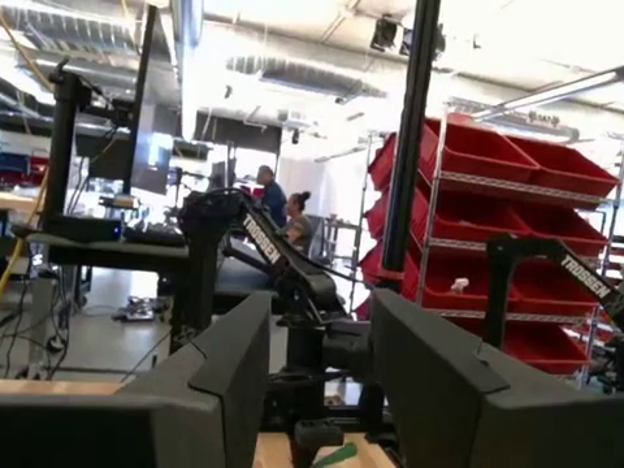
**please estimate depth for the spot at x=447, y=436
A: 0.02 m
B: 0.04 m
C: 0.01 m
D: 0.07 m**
D

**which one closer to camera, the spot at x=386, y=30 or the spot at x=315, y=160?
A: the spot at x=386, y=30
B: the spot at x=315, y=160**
A

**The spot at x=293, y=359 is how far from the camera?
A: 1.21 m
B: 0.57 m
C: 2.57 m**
B

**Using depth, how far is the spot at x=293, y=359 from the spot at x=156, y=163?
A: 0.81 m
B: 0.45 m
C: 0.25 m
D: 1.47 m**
A

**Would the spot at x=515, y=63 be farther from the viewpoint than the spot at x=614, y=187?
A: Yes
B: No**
A

